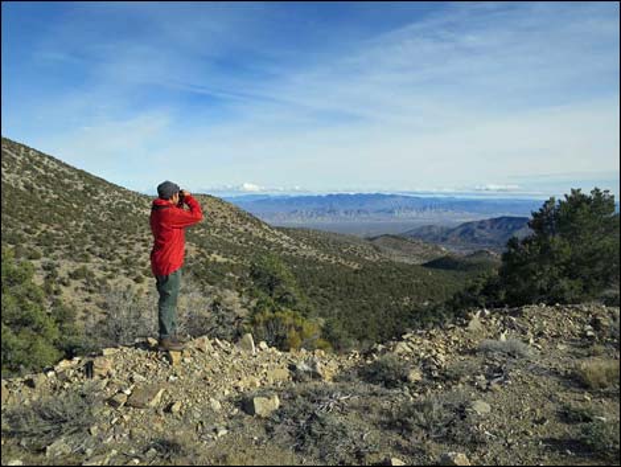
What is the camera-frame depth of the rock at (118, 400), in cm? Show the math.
Opposite edges: (109, 404), (127, 395)
Actual size parallel to the image plane ≈ 25.4 cm
Size in pixels = √((127 - 109)² + (404 - 395)²) = 20 px
Focal length ≈ 420 px
Depth = focal length × actual size / size in pixels = 420 × 25.4 / 20 = 533.4 cm
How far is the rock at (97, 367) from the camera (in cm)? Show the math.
Opposite edges: (85, 367), (112, 367)
Actual size parallel to the image plane ≈ 37.8 cm
Size in pixels = 112 - 85 = 27 px
Depth = focal length × actual size / size in pixels = 420 × 37.8 / 27 = 588.0 cm
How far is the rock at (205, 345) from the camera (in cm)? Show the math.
Opposite edges: (203, 336), (209, 353)
Actual size parallel to the image plane ≈ 29.3 cm
Size in pixels = √((209 - 203)² + (353 - 336)²) = 18 px
Depth = focal length × actual size / size in pixels = 420 × 29.3 / 18 = 683.7 cm
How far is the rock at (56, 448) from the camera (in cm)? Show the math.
Opposite edges: (45, 452), (70, 447)
Actual size parallel to the image plane ≈ 26.6 cm
Size in pixels = √((70 - 45)² + (452 - 447)²) = 25 px
Depth = focal length × actual size / size in pixels = 420 × 26.6 / 25 = 446.9 cm
